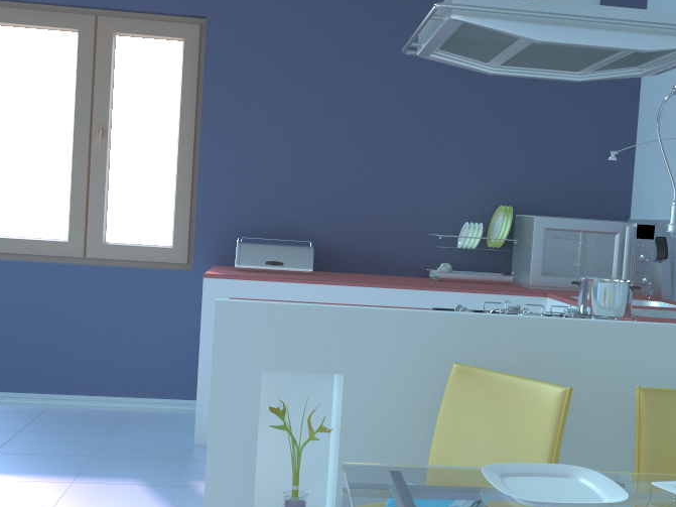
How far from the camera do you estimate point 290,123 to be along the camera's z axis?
4506 millimetres

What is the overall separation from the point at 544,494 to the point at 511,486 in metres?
0.06

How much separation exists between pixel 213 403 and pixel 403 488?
0.96 metres

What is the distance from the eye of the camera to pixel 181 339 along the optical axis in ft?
14.8

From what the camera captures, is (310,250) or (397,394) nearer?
(397,394)

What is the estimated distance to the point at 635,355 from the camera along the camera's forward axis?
240cm

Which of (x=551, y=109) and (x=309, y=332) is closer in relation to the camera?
(x=309, y=332)

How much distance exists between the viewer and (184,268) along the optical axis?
180 inches

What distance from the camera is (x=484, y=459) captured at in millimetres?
2030

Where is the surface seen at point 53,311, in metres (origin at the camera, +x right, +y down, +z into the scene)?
(-1.40, 0.29, 4.48)

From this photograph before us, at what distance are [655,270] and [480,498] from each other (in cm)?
292

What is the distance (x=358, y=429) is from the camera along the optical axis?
7.77ft

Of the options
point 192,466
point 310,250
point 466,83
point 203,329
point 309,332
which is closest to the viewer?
point 309,332

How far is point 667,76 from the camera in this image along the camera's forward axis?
4278 mm

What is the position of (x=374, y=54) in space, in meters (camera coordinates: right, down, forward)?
(0.18, -1.00, 4.52)

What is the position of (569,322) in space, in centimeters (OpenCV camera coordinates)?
(63, 19, 239)

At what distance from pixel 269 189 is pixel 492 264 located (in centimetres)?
121

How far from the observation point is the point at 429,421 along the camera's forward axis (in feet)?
7.81

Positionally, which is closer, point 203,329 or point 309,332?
point 309,332

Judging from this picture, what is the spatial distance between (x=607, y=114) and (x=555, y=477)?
3.38m

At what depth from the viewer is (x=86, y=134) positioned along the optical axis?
14.7 feet

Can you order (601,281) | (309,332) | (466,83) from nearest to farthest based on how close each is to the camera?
(309,332), (601,281), (466,83)

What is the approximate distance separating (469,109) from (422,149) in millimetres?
320
